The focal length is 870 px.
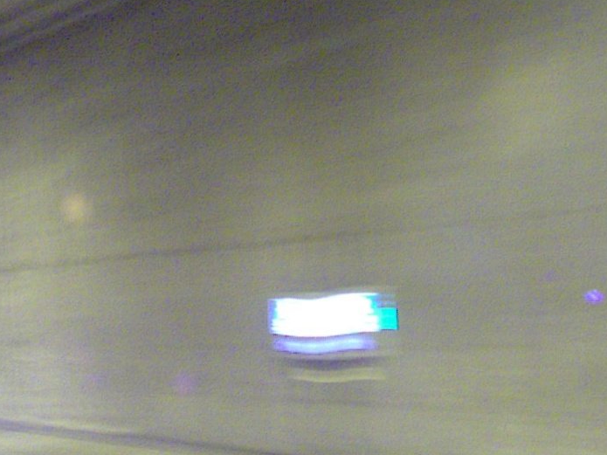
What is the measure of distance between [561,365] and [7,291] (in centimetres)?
765

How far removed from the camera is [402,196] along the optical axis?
282 inches

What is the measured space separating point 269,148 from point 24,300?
4572 mm

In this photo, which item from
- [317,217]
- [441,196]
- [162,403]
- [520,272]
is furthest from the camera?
[162,403]

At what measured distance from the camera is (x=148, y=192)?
939cm

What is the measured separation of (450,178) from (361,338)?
1.51 meters

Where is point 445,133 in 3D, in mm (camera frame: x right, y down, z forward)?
(1123, -713, 6952)

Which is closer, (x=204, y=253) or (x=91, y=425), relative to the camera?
(x=204, y=253)

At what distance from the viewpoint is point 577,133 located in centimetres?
612

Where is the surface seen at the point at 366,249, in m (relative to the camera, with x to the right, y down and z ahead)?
(0.53, 0.19, 7.38)

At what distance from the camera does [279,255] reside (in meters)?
8.03

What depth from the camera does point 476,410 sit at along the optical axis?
660 cm

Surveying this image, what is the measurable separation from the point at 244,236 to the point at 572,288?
3.30m

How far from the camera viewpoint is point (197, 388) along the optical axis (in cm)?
870

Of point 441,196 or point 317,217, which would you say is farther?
point 317,217

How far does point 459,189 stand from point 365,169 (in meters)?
0.95

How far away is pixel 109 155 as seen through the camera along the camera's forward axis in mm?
9838

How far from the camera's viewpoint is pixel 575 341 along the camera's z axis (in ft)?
19.9

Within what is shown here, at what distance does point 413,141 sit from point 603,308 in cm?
203

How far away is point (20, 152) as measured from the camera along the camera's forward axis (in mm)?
11105

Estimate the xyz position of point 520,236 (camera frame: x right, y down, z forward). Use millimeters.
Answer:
(1615, 65, 6454)

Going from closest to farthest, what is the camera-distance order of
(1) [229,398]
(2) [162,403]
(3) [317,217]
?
(3) [317,217] < (1) [229,398] < (2) [162,403]

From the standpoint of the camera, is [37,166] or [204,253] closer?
[204,253]
